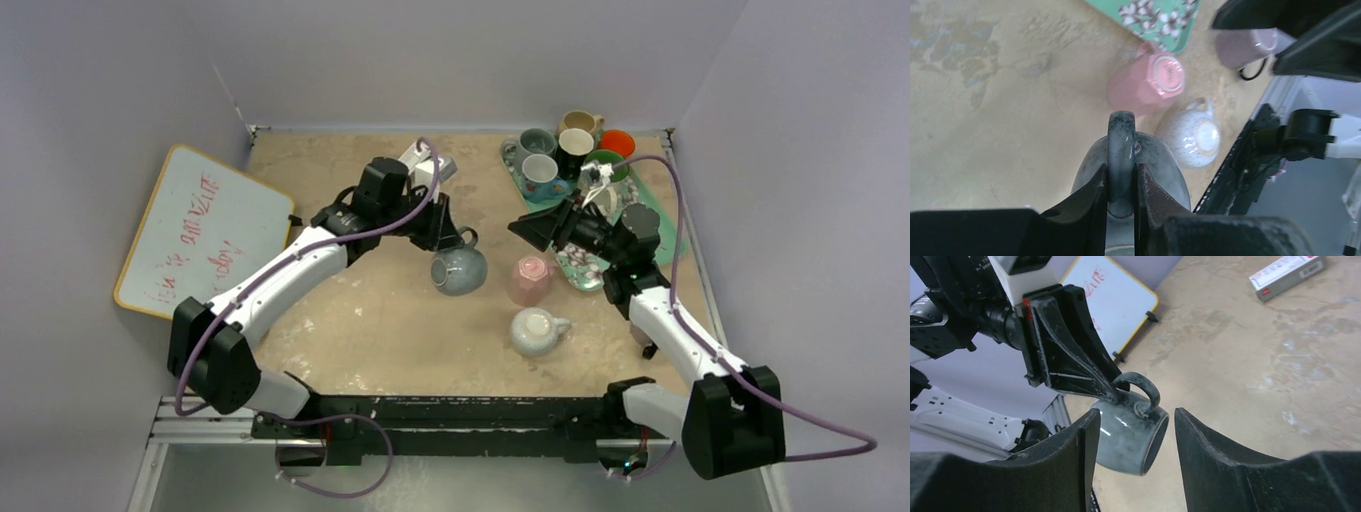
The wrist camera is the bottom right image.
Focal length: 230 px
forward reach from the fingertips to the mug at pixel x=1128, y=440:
2.6 centimeters
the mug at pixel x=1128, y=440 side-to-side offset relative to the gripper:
1.0 centimeters left
